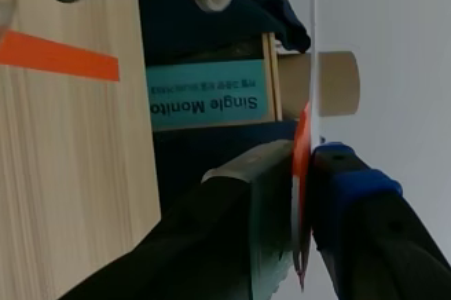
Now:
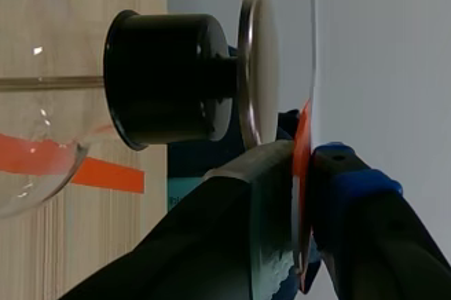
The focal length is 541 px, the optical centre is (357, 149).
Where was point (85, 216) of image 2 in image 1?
[54, 105]
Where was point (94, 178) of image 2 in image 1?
[58, 64]
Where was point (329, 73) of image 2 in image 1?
out of view
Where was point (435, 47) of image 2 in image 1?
out of view
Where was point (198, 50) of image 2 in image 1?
out of view
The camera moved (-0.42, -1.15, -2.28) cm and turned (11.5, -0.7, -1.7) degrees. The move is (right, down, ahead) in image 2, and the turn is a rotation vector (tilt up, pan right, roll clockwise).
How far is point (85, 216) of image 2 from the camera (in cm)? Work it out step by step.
Same point in image 1: (54, 105)
Lens distortion: too large to triangulate
Depth by eye ≈ 37.4 cm
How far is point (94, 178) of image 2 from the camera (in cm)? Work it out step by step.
Same point in image 1: (58, 64)
Lens distortion: small
Without the rotation = (58, 64) rotated by (-11.5, 0.7, 1.7) degrees = (71, 165)
Disparity in x = 71 - 94 = -23 px
Pixels from centre = 71 - 357 = -286 px
Depth = (focal length * move right - pixels from centre * move ahead) / disparity = (541 * (-0.42) - (-286) * (-2.28)) / (-23) = (-227.22 - 652.08) / (-23) = -879.3 / (-23) = 38.2 cm
